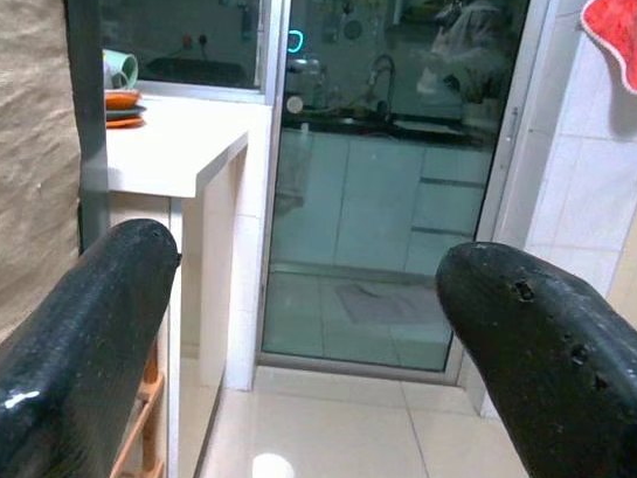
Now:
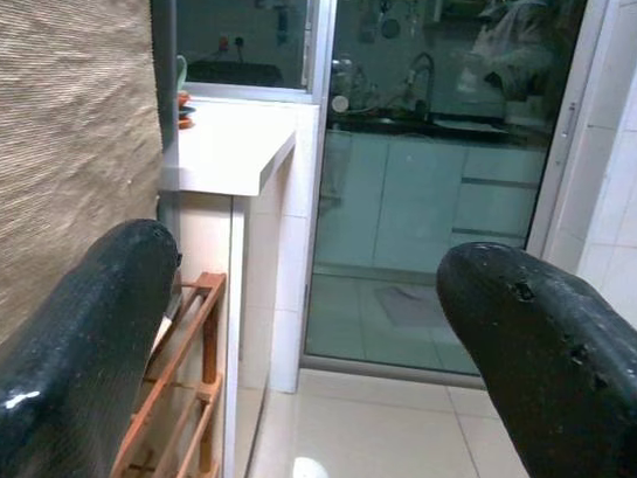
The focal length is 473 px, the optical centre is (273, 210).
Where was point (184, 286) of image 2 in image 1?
hidden
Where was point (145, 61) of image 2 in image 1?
[58, 65]
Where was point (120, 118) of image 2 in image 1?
[26, 123]
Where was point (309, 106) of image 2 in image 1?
[262, 107]
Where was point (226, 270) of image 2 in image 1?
hidden
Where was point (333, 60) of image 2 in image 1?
[295, 60]
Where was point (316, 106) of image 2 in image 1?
[269, 107]
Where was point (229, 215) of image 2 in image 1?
[167, 216]
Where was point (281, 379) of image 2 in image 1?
[236, 376]
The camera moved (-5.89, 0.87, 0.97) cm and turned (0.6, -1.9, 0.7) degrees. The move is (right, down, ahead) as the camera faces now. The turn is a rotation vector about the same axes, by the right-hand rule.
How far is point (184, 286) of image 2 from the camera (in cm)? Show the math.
Same point in image 1: hidden, so can't triangulate
Estimated depth ≈ 62.7 cm
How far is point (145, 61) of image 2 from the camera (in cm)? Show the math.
Same point in image 1: (58, 65)
Lens distortion: small
Without the rotation = (58, 65) rotated by (-0.6, 1.9, -0.7) degrees = (76, 75)
Disparity in x = 76 - 145 = -69 px
Pixels from centre = 76 - 273 = -197 px
Depth = (focal length · move right - pixels from centre · move ahead) / disparity = (473 · (-5.89) - (-197) · 0.97) / (-69) = (-2785.97 - (-191.09)) / (-69) = -2594.88 / (-69) = 37.6 cm
